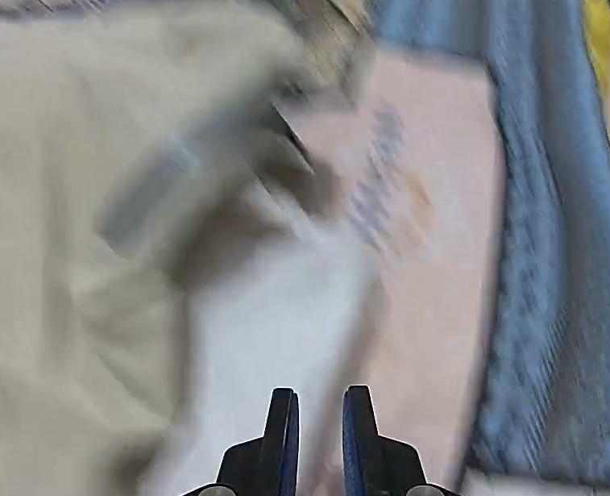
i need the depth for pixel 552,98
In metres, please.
about 0.297 m
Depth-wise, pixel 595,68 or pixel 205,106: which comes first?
pixel 205,106
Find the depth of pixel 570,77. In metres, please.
about 0.307 m
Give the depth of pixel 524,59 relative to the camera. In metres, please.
about 0.317 m
